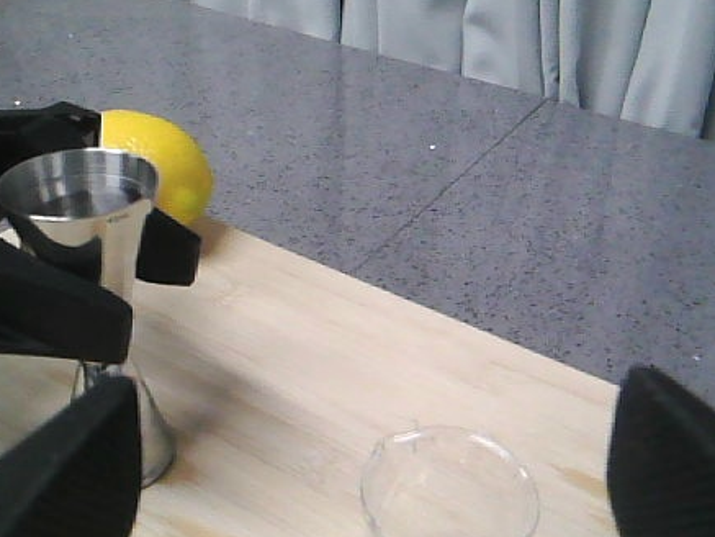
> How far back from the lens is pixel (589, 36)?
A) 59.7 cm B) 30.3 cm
A
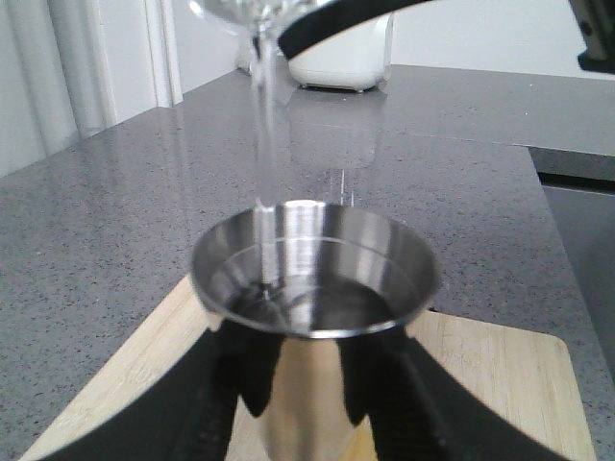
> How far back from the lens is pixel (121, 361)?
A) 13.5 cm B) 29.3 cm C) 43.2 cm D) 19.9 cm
B
